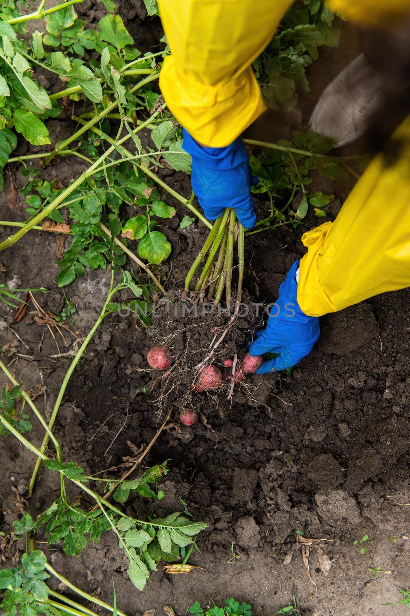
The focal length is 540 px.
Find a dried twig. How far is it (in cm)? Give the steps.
Position in the image: (136, 462)
Edge pixels: (90, 511), (171, 409)
Apparent size = √((171 - 90)² + (511 - 409)²) = 130 px
Actual size ≈ 19.9 cm
Depth = focal length · actual size / apparent size = 540 · 19.9 / 130 = 82.7 cm
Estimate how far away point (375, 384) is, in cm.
84.3
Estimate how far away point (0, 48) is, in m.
0.705
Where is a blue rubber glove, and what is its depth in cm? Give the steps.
Position in the image: (286, 329)
Edge pixels: (276, 370), (298, 261)
Apparent size = √((298 - 276)² + (370 - 261)²) = 111 px
Actual size ≈ 15.9 cm
Depth = focal length · actual size / apparent size = 540 · 15.9 / 111 = 77.4 cm
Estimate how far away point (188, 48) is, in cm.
53.3
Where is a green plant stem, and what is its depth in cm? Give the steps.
Position in the image: (65, 384)
Edge pixels: (28, 492), (113, 273)
Apparent size = √((113 - 28)² + (492 - 273)²) = 235 px
Actual size ≈ 36.3 cm
Depth = focal length · actual size / apparent size = 540 · 36.3 / 235 = 83.4 cm
